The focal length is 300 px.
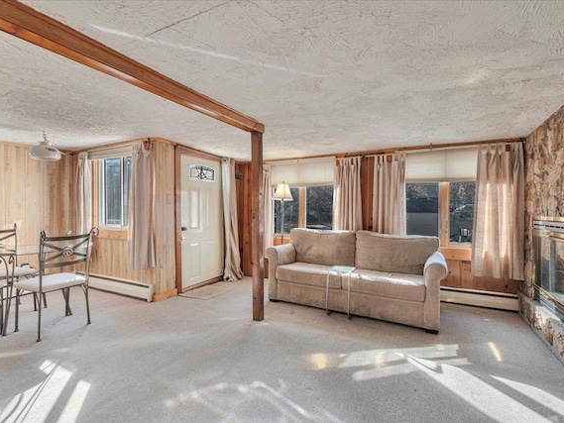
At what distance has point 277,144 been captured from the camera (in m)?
4.16

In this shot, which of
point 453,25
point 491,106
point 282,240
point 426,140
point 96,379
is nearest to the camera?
point 453,25

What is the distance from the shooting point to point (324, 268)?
3.94m

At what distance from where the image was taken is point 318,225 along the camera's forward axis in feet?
16.8

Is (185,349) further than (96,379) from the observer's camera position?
Yes

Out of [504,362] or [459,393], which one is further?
[504,362]

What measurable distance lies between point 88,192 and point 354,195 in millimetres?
4155

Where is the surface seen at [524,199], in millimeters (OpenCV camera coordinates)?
(2936, -144, 3612)

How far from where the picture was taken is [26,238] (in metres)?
4.50

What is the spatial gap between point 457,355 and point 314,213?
299cm

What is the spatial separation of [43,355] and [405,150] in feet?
15.4

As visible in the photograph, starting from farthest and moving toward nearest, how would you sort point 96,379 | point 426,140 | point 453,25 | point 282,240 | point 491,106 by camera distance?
point 282,240 → point 426,140 → point 491,106 → point 96,379 → point 453,25

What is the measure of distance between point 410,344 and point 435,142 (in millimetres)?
2605

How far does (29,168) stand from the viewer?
4556 millimetres

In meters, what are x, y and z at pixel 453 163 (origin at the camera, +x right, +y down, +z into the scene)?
(2.34, -0.65, 4.07)

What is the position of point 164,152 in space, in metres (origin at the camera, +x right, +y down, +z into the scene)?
(-1.63, -0.82, 4.13)

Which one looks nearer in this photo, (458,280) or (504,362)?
(504,362)

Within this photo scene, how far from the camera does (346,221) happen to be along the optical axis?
15.1ft

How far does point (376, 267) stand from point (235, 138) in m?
2.51

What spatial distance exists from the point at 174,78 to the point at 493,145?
3.81 m

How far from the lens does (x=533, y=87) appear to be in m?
2.21

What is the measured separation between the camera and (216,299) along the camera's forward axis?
4108mm

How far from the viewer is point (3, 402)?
192cm
